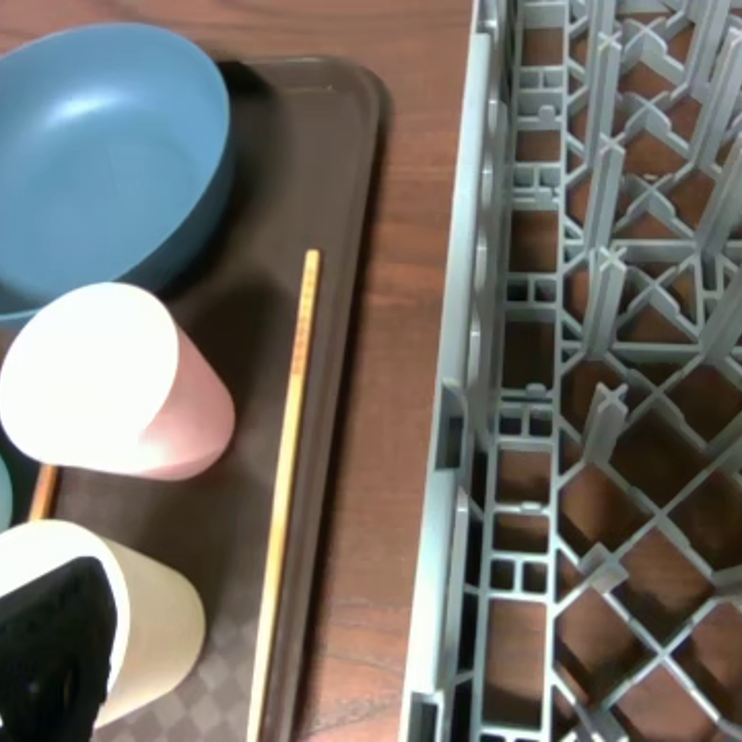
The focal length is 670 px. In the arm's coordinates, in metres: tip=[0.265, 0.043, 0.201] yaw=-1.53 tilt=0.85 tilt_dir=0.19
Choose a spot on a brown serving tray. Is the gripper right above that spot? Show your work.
Brown serving tray: pixel (308, 102)
Going straight down, the gripper lands at: (506, 642)
Gap right in the picture: about -0.111 m
Gap up in the picture: about 0.308 m
Picture right, in the arm's axes = (cos(yaw), sin(yaw)) = (cos(-1.53), sin(-1.53)) = (0.041, -0.999)
Picture up, in the arm's axes = (-sin(yaw), cos(yaw)) = (0.999, 0.041)
Move = gap right * picture right + gap up * picture up = -0.111 * (0.041, -0.999) + 0.308 * (0.999, 0.041) = (0.303, 0.124) m
Target = tip + move = (0.265, 0.043) + (0.303, 0.124) = (0.568, 0.167) m
Distance to move = sqrt(0.303^2 + 0.124^2) = 0.327 m
Lined up (within 0.02 m)? 0.327 >= 0.02, so no
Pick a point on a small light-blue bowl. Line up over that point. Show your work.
Small light-blue bowl: pixel (56, 194)
Going straight down, the gripper lands at: (506, 642)
Gap right in the picture: about -0.265 m
Gap up in the picture: about 0.251 m
Picture right, in the arm's axes = (cos(yaw), sin(yaw)) = (cos(-1.53), sin(-1.53)) = (0.041, -0.999)
Picture up, in the arm's axes = (-sin(yaw), cos(yaw)) = (0.999, 0.041)
Move = gap right * picture right + gap up * picture up = -0.265 * (0.041, -0.999) + 0.251 * (0.999, 0.041) = (0.240, 0.275) m
Target = tip + move = (0.265, 0.043) + (0.240, 0.275) = (0.505, 0.318) m
Distance to move = sqrt(0.240^2 + 0.275^2) = 0.365 m
Already lined up (within 0.02 m)? 0.365 >= 0.02, so no
